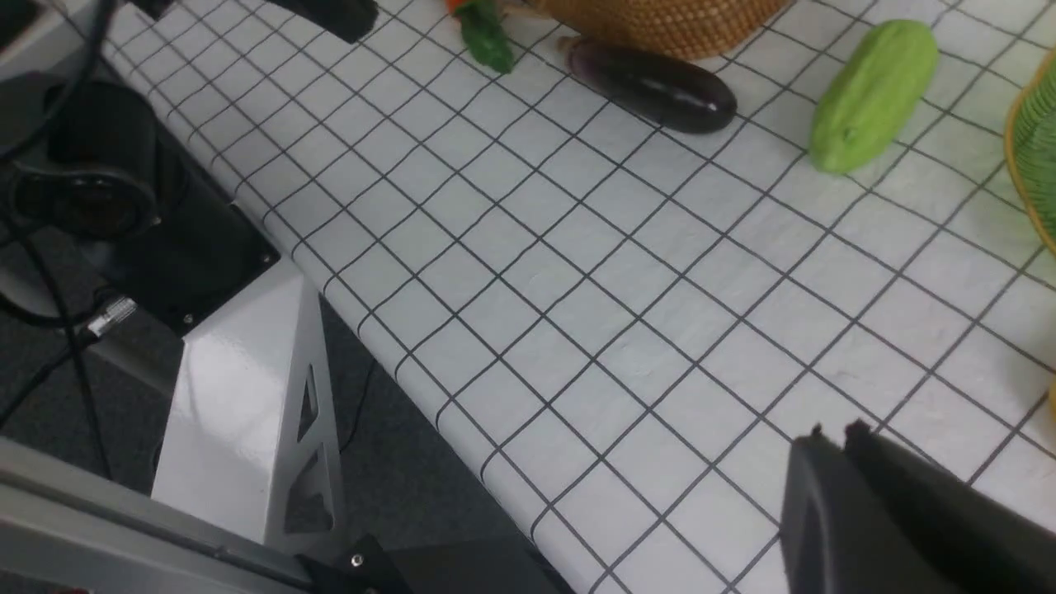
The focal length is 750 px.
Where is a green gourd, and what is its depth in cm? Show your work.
Location: (878, 87)
Edge pixels: (839, 73), (906, 121)
Size in pixels = sqrt((906 - 839)^2 + (121 - 73)^2) = 82 px
Physical size ≈ 5.0 cm
Depth = focal length * physical size / size in pixels = 750 * 5.0 / 82 = 45.7 cm
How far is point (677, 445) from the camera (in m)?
0.417
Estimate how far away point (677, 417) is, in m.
0.425
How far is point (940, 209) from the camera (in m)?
0.448
